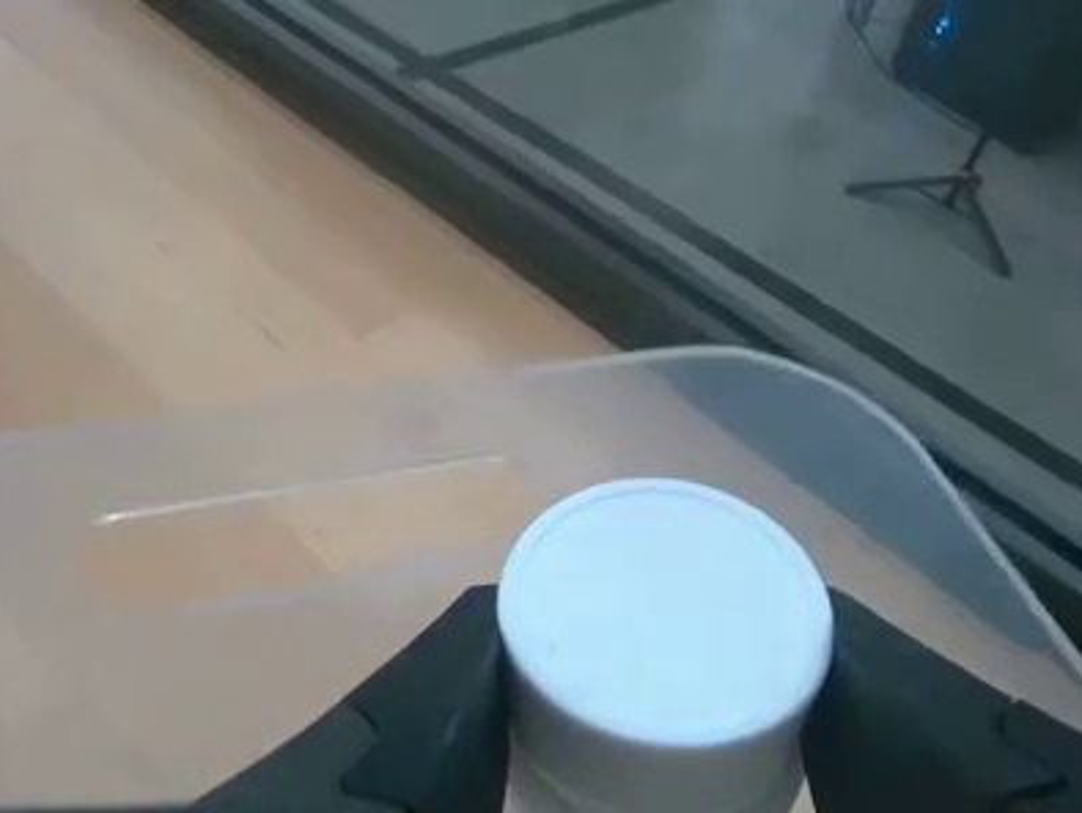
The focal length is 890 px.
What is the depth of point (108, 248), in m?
0.23
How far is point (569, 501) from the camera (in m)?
0.10
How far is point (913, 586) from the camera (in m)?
0.20
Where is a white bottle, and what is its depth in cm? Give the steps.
Position in the image: (663, 602)
Endpoints: (513, 733), (793, 736)
Apparent size = sqrt((793 - 513)^2 + (736 - 733)^2) = 280 px
Physical size ≈ 2.8 cm
Distance = focal length * physical size / apparent size = 890 * 2.8 / 280 = 8.9 cm
